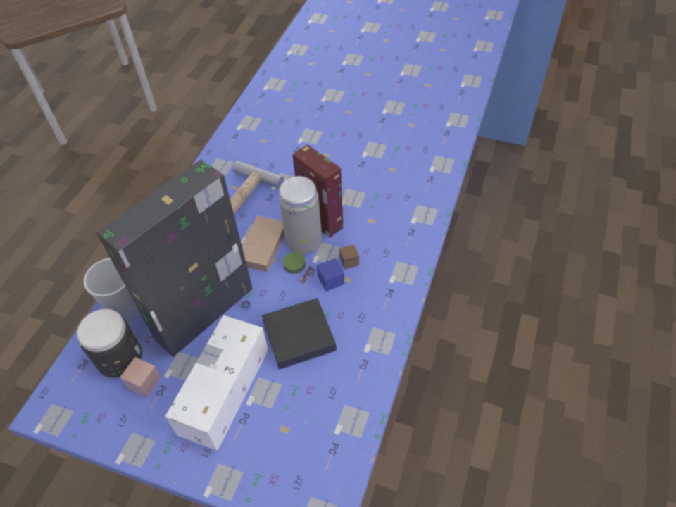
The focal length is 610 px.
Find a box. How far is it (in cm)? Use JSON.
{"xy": [298, 333], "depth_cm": 102.8}
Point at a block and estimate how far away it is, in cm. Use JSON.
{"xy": [141, 377], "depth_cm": 97.2}
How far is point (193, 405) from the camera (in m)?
0.901
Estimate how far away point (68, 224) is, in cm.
216.2
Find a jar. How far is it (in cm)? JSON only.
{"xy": [301, 215], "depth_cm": 106.7}
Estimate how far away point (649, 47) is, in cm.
268.9
